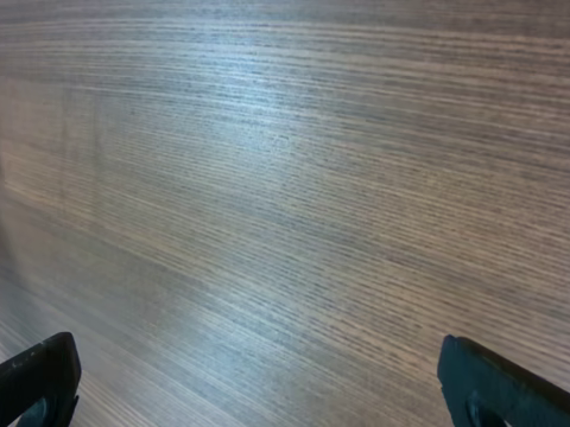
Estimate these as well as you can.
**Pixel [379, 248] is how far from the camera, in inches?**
That's 7.2 inches.

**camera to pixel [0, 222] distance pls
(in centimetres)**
33.9 centimetres or so.

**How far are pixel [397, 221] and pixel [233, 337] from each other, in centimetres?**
I'd say 12.1 centimetres.

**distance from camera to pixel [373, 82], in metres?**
Looks like 0.174 metres.

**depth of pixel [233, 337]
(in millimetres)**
About 232 millimetres from the camera.

